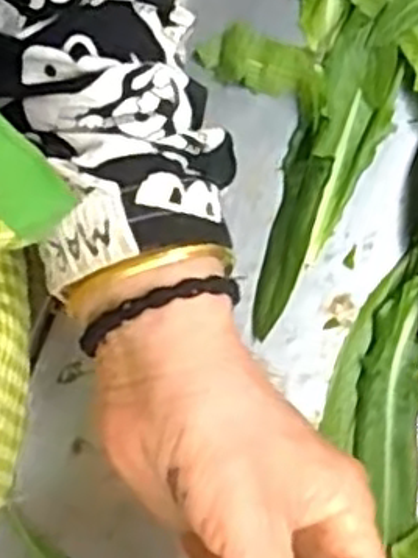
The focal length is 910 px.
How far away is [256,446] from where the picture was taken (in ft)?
0.974

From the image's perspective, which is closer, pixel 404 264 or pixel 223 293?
pixel 223 293

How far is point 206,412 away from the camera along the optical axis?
0.978ft

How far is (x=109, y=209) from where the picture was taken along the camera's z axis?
31.9cm

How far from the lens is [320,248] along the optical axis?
1.573ft

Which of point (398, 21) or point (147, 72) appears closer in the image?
point (147, 72)

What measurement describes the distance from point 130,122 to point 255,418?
0.110m

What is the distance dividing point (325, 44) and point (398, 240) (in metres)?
0.116

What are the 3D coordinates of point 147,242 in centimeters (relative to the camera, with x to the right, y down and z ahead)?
(-2.1, -1.3, 31.5)

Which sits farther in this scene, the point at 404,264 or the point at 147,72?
the point at 404,264

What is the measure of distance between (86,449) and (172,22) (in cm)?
22.9

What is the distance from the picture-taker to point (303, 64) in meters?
0.500

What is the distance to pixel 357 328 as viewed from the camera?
47.3cm

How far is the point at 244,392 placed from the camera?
1.000 feet

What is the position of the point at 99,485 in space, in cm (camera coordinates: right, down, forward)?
(-5.5, 10.4, 47.1)

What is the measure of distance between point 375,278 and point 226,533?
219 mm

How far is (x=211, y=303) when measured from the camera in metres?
0.315

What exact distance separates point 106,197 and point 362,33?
22.7 centimetres

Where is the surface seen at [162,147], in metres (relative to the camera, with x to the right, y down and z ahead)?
(-0.016, -0.046, 0.320)

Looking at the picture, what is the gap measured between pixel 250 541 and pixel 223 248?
0.103 m

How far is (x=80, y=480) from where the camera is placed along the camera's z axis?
47.5 centimetres
